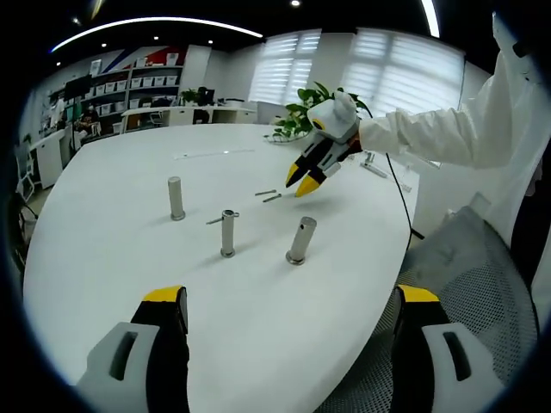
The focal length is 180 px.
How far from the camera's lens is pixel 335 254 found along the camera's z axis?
10.59 inches

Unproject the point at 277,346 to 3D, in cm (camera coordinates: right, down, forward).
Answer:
(-0.9, 12.8, 13.7)

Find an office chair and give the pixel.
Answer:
(456, 259)

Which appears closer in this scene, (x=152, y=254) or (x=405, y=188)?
(x=152, y=254)

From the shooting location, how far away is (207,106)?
2662mm

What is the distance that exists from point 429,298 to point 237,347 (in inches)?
6.21

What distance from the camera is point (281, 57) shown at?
2.720m

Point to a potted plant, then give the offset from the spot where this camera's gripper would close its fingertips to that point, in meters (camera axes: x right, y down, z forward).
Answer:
(296, 120), offset (0.042, -0.497, 0.693)

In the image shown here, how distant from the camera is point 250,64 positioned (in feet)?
10.862

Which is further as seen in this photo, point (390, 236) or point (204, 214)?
point (390, 236)

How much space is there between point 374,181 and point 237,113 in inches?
112.57

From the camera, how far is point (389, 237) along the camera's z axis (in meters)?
0.344

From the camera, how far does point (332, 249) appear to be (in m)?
0.278

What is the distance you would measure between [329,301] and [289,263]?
7.2cm

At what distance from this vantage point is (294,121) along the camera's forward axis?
80.5 centimetres

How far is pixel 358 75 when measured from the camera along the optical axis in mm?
1927

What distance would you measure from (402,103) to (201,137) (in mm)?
2356

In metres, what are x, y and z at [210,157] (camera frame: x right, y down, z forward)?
(-0.228, -0.159, 0.493)

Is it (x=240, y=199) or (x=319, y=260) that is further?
(x=240, y=199)
